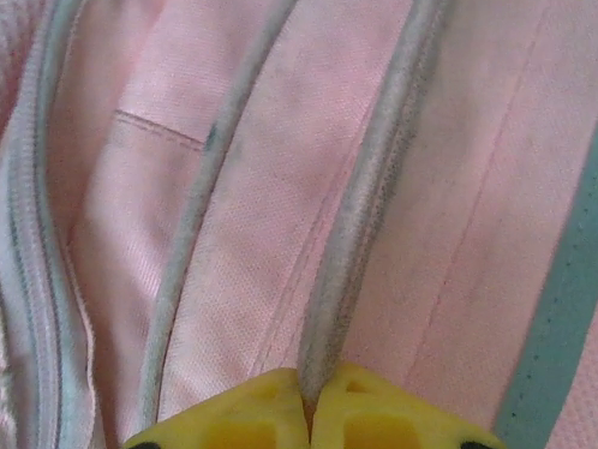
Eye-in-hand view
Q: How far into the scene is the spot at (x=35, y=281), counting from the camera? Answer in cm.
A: 11.0 cm
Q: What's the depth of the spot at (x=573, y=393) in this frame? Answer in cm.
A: 10.0 cm
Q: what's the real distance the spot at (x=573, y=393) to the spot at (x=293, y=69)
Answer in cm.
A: 9.6 cm
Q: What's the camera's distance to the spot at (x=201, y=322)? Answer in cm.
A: 11.0 cm
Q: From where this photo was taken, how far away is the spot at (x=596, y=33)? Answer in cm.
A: 10.7 cm
